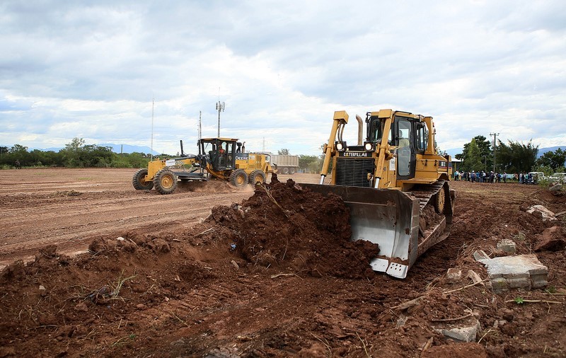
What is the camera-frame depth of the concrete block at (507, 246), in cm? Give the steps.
Edges: (496, 246), (516, 246)
Real size across the line of sight ≈ 33.4 cm
Apparent size = 516 - 496 = 20 px
Focal length ≈ 380 px
Distance from the camera = focal length × real size / apparent size = 380 × 33.4 / 20 = 634.6 cm
